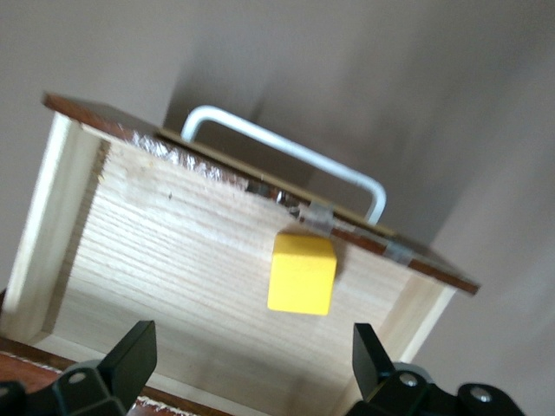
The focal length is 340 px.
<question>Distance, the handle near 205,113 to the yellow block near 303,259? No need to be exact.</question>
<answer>About 13 centimetres apart.</answer>
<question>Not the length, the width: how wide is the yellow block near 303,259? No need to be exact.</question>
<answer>Roughly 5 centimetres.</answer>
